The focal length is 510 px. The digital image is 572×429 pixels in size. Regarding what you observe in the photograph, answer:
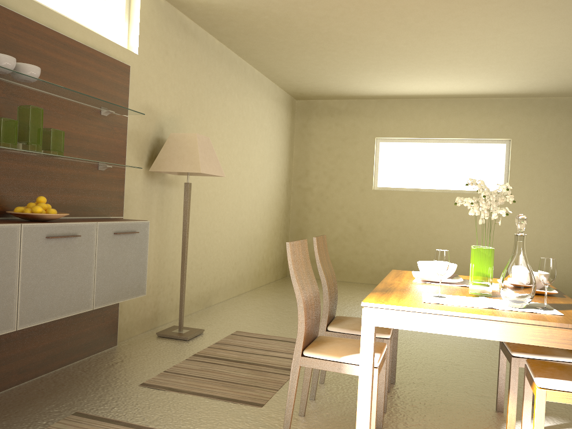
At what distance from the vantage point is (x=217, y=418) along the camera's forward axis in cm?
286

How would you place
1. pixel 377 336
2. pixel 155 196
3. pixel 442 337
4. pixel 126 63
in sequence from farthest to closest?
pixel 442 337, pixel 155 196, pixel 126 63, pixel 377 336

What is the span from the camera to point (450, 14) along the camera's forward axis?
15.1ft

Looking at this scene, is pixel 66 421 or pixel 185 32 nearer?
pixel 66 421

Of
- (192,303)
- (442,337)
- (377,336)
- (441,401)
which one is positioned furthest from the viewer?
(192,303)

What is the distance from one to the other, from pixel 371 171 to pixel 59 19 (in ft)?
18.8

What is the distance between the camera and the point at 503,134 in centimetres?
772

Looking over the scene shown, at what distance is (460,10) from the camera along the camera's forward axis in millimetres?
4503

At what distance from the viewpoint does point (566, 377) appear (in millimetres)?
2351

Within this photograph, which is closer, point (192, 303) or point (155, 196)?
point (155, 196)

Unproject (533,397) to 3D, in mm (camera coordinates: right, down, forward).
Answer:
(1600, 1183, 3313)

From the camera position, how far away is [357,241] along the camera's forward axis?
837cm

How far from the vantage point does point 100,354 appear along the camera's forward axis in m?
3.91

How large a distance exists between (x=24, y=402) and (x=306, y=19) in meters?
3.93

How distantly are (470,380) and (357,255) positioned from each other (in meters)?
4.65

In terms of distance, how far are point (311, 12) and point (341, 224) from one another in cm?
429

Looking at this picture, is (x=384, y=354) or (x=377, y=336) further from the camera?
(x=377, y=336)

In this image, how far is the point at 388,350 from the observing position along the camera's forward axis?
3.05m

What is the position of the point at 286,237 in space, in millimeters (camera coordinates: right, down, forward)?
(0, 390, 8538)

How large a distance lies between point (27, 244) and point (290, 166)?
6.07 metres

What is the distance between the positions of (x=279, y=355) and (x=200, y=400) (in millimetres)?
1090

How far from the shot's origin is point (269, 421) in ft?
9.35

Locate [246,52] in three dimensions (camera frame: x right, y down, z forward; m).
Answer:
(-0.47, -1.92, 6.08)
